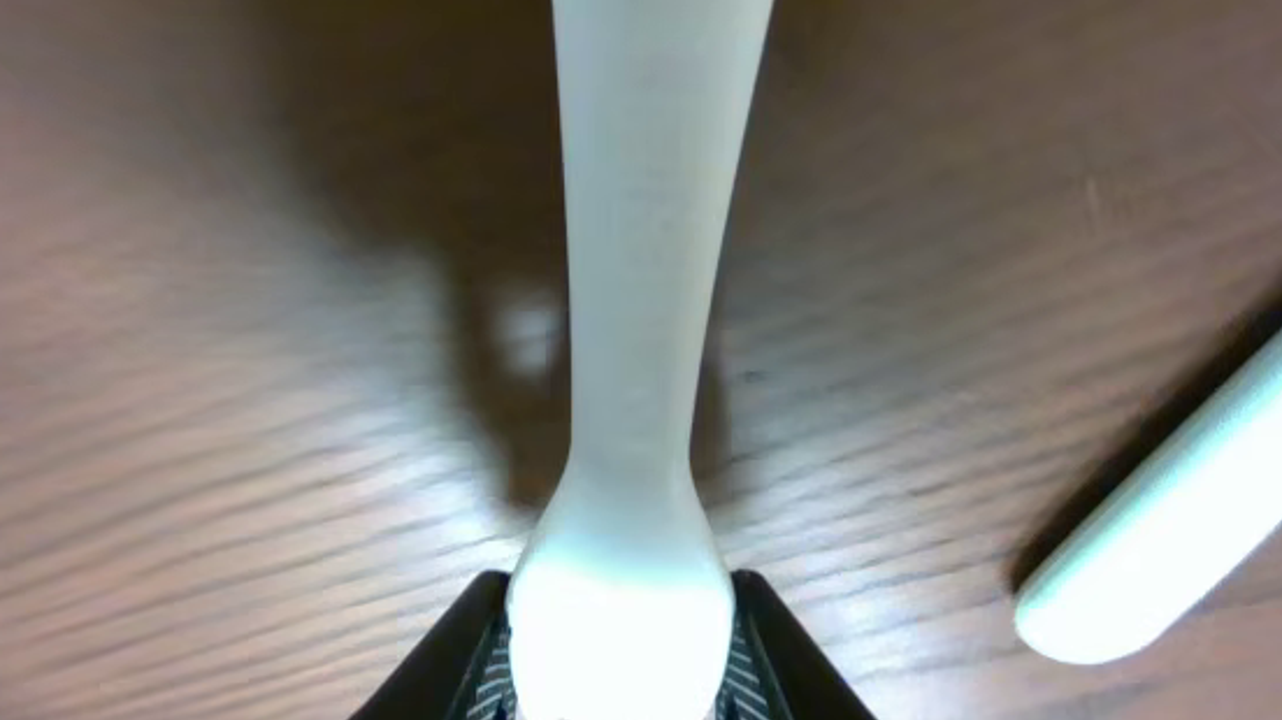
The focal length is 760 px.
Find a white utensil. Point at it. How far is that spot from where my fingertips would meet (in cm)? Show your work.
Where the fingertips would meet: pixel (611, 631), depth ≈ 9.5 cm
White utensil: pixel (1266, 437), depth ≈ 8.8 cm
Ahead = object depth − fingertip depth = 8.8 − 9.5 = -0.7 cm
Right of the fingertips ≈ 7.8 cm
Down from the fingertips ≈ -2.5 cm
Straight-line distance = √(ahead² + right² + down²) = √((-0.7)² + 7.8² + (-2.5)²) = 8.2 cm
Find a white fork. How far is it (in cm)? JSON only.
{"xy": [623, 593], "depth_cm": 8.4}
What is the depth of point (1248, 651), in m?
0.120
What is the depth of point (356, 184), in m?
0.079
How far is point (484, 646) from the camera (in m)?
0.085
